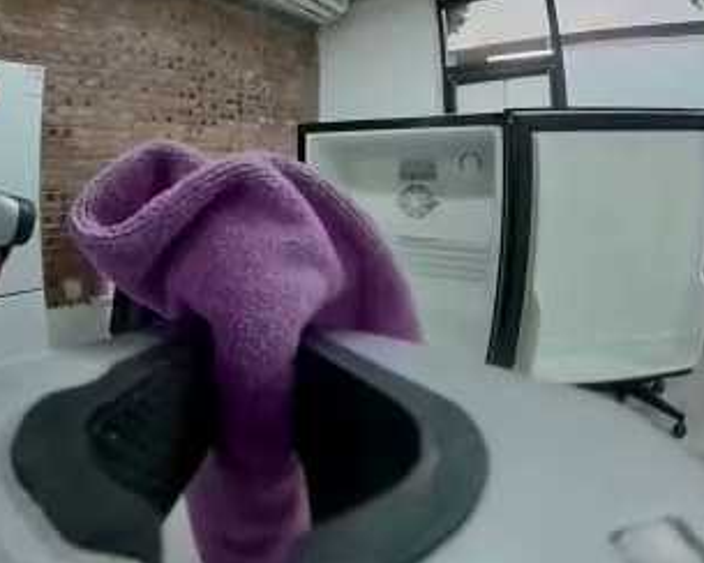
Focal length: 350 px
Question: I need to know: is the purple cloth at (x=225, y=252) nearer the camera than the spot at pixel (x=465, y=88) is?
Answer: yes

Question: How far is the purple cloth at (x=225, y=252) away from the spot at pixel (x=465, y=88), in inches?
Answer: 114.6 inches

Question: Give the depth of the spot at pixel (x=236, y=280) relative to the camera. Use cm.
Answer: 9.5 centimetres

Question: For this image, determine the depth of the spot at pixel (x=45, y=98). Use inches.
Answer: 41.7 inches

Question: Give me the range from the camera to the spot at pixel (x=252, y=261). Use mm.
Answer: 96 millimetres

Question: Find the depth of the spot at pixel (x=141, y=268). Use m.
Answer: 0.093 metres

